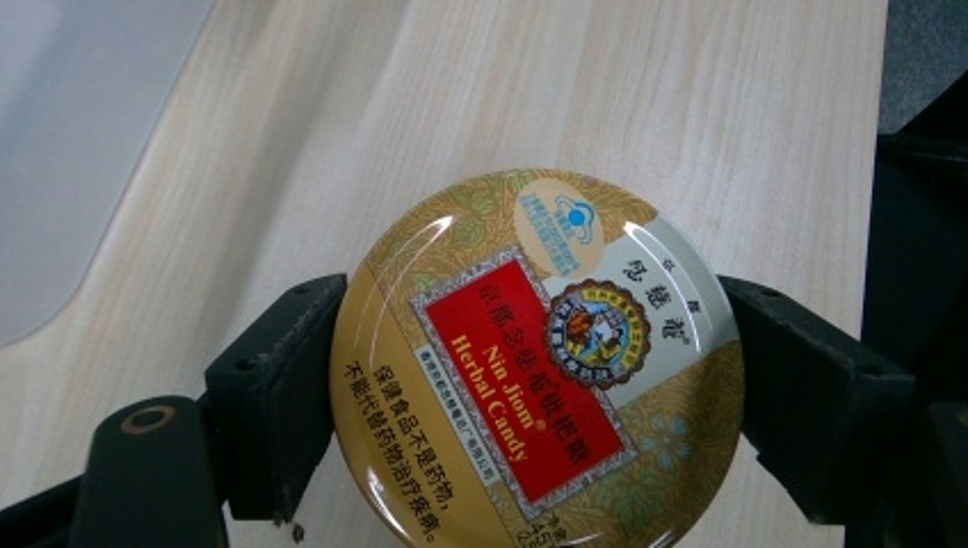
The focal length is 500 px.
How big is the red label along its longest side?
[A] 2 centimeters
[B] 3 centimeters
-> B
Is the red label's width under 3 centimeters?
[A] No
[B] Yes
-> B
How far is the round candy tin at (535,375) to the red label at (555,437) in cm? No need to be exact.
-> 1 centimeter
